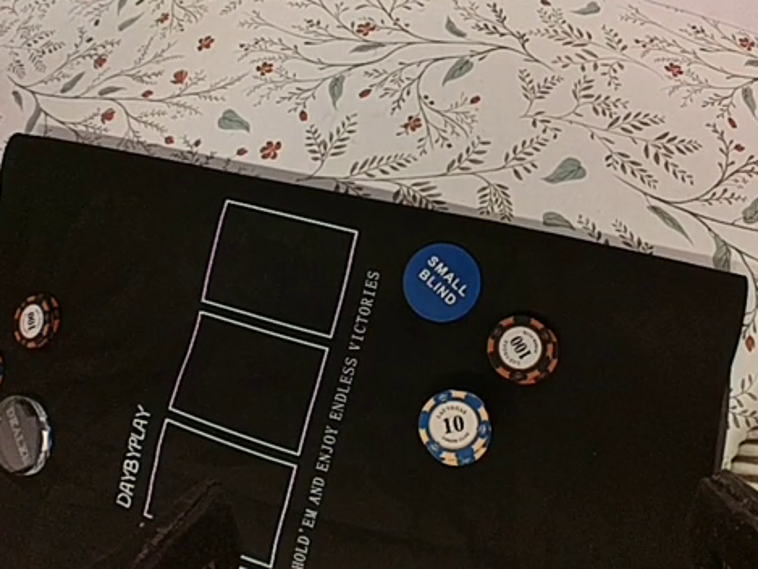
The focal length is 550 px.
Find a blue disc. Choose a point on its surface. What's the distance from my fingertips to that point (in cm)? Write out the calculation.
Where the fingertips would meet: pixel (464, 514), depth ≈ 9.3 cm
Blue disc: pixel (442, 275), depth ≈ 34.1 cm
Forward = object depth - fingertip depth = 34.1 - 9.3 = 24.8 cm
Right of the fingertips ≈ -1.1 cm
Down from the fingertips ≈ -2.6 cm
Total distance = √(forward² + right² + down²) = √(24.8² + (-1.1)² + (-2.6)²) = 25.0 cm
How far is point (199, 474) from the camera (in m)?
0.302
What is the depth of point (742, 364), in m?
0.329
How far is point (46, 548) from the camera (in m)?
0.272
